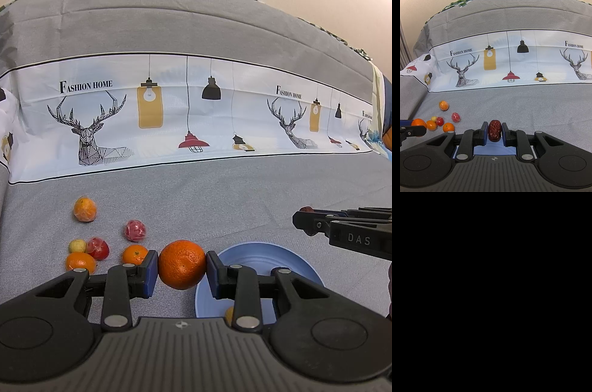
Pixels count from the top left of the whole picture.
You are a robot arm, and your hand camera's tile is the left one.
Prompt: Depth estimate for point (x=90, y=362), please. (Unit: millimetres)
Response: 39

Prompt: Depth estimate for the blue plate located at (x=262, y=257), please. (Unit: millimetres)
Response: 325

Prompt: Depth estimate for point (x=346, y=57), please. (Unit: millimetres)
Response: 661

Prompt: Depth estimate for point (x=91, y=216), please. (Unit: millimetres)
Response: 324

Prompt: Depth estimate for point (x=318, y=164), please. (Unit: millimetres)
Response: 598

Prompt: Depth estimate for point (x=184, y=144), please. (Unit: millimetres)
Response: 543

